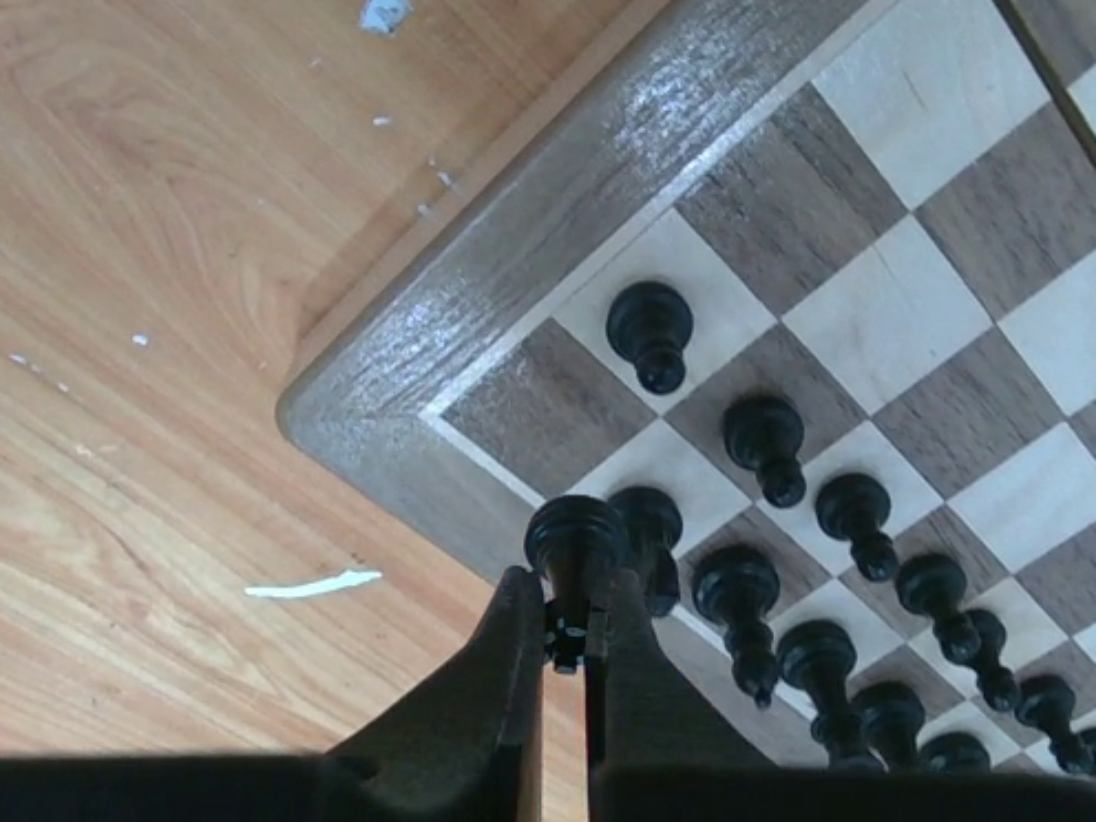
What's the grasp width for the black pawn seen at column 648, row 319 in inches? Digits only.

0.6

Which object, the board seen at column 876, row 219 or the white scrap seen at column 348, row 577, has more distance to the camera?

white scrap

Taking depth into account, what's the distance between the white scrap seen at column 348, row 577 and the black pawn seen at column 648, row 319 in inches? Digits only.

4.5

